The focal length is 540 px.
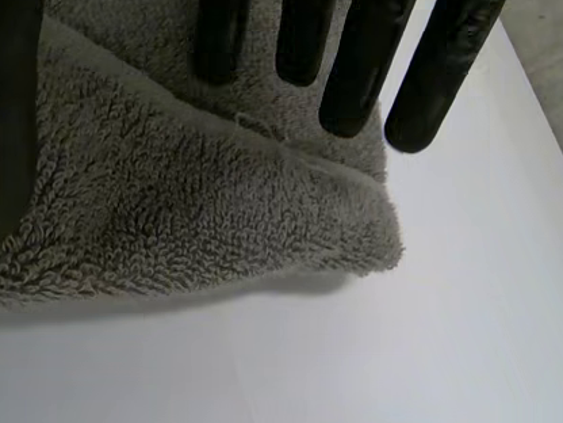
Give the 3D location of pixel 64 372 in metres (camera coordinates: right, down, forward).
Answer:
(-0.055, 0.041, 0.130)

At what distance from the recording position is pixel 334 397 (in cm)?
20.2

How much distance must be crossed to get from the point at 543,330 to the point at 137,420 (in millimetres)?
318

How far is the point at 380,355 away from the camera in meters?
0.232

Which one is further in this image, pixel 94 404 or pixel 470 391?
pixel 470 391

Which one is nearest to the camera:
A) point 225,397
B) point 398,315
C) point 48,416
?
point 48,416

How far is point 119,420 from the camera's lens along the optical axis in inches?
5.37

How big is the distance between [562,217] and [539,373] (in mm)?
216

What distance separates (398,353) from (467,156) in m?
0.200

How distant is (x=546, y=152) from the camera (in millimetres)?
560

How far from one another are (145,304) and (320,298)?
8.3cm

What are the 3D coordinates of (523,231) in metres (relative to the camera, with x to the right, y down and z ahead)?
(0.179, 0.014, 0.418)

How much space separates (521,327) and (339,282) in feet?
0.587

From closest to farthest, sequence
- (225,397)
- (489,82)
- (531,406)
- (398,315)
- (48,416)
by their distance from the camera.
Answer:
(48,416) → (225,397) → (398,315) → (531,406) → (489,82)

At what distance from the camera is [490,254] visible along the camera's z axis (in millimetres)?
357

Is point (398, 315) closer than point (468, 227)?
Yes

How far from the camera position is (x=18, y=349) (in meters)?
0.124

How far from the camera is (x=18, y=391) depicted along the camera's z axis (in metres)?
0.121

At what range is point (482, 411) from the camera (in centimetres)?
27.6

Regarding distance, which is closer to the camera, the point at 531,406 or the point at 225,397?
the point at 225,397

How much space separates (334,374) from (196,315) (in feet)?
0.218

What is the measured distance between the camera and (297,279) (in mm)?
211

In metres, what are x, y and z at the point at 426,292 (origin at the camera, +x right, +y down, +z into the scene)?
(0.072, 0.040, 0.278)
